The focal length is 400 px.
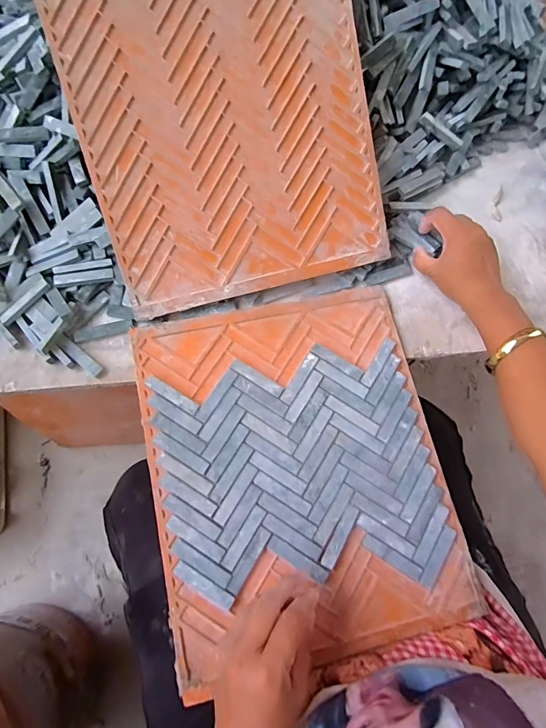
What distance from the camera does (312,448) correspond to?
41.2 cm

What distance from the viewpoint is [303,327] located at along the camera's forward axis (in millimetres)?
452

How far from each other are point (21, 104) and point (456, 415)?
0.913m

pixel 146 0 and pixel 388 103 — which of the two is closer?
pixel 146 0

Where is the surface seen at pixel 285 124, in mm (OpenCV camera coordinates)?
(13, -248, 409)

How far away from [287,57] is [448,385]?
719 millimetres

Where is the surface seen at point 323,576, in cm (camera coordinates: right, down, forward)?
(4.8, 20.3, 37.8)

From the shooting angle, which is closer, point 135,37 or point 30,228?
point 135,37

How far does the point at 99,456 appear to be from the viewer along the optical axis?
2.637ft

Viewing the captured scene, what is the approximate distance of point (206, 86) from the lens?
0.391 metres

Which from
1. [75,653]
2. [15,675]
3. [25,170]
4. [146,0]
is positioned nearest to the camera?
[146,0]

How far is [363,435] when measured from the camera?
418 mm

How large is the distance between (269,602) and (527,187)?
574mm

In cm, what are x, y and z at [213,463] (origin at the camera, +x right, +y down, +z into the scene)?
(-6.1, 10.1, 40.4)

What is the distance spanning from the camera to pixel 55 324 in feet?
1.359

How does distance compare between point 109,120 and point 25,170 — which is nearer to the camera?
point 109,120

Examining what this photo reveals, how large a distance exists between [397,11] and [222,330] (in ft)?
1.352

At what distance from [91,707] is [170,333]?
670 mm

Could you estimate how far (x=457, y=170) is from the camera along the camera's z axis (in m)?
0.509

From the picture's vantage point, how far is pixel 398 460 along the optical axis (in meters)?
0.412

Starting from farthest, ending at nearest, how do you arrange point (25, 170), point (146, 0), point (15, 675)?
point (15, 675) → point (25, 170) → point (146, 0)

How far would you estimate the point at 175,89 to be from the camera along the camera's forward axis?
0.387 meters

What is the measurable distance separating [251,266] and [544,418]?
318mm
